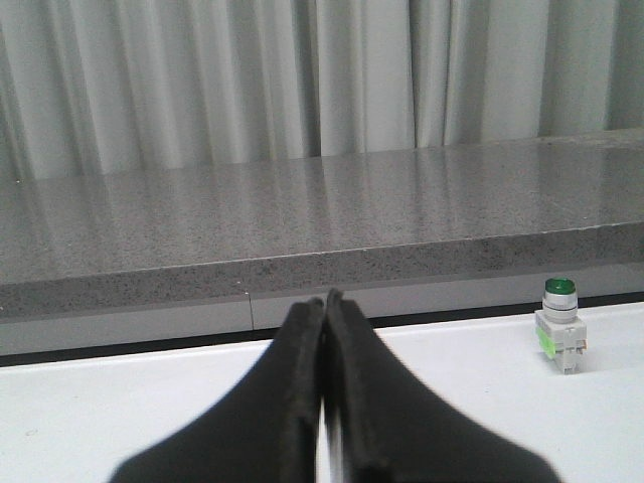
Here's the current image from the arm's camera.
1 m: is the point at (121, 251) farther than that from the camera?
No.
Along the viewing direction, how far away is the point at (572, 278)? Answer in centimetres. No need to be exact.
Approximately 53 cm.
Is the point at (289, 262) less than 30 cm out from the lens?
No.
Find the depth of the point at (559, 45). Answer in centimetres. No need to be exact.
Approximately 112 cm.
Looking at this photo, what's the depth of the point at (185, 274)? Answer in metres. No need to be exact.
Approximately 0.52 m.
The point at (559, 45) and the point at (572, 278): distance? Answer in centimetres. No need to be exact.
Approximately 78 cm.
